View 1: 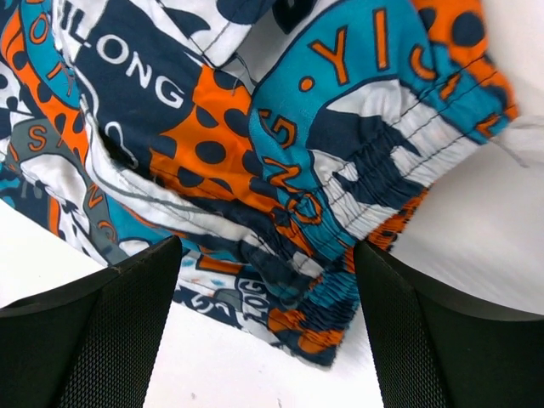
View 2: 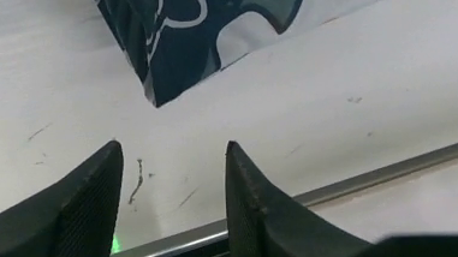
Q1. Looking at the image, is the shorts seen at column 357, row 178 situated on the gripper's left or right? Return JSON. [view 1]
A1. {"value": "right"}

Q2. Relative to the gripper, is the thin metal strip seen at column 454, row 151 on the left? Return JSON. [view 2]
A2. {"value": false}

